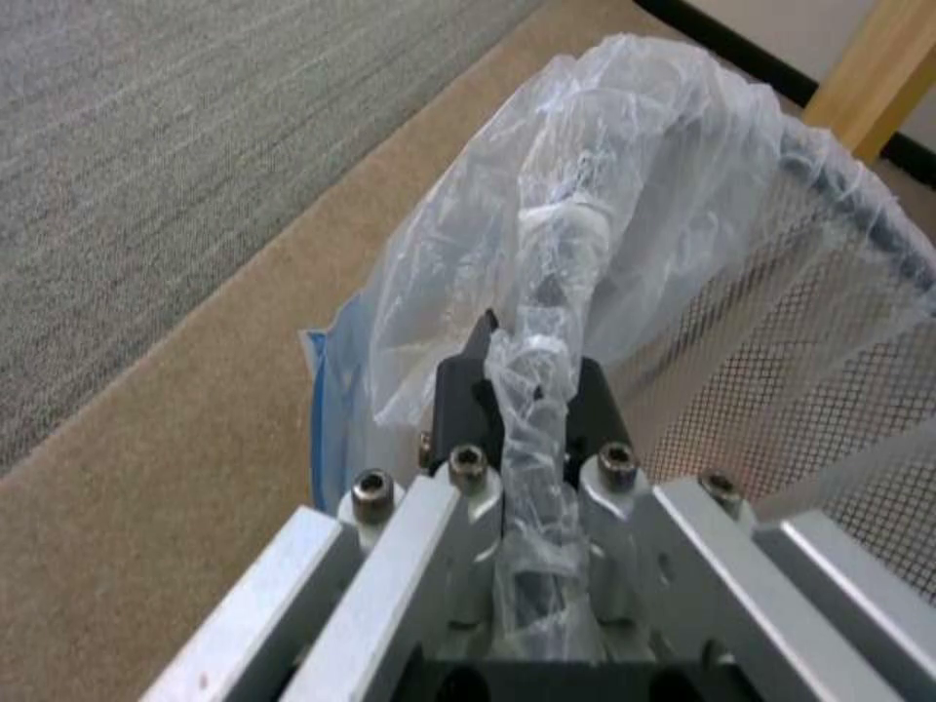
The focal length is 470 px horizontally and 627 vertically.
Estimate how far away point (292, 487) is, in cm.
40.5
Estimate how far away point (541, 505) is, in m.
0.096
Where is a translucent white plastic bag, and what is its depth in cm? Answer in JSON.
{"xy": [570, 235], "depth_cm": 11.9}
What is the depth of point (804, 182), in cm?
17.2
